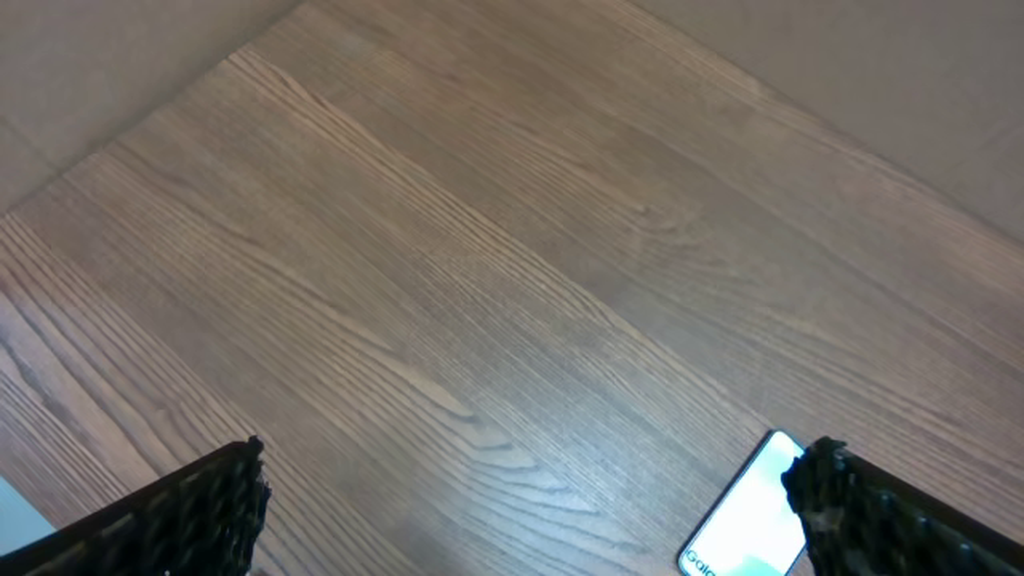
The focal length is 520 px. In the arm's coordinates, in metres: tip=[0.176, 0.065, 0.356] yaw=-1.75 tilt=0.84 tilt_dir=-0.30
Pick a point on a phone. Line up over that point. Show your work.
Phone: at (748, 543)
Spot straight below the gripper: (451, 489)
Error right in the image ≈ 0.254 m
Error up in the image ≈ -0.041 m
Image right, in the arm's axes = (cos(yaw), sin(yaw)) = (cos(-1.75), sin(-1.75)) = (-0.178, -0.984)
Image up, in the arm's axes = (-sin(yaw), cos(yaw)) = (0.984, -0.178)
Move = error right × image right + error up × image up = 0.254 × (-0.178, -0.984) + (-0.041) × (0.984, -0.178) = (-0.086, -0.243) m
Target = tip + move = (0.176, 0.065) + (-0.086, -0.243) = (0.090, -0.178) m
Length of the move = √((-0.086)² + (-0.243)²) = 0.258 m
Already lined up (within 0.02 m)? 0.258 ≥ 0.02, so no
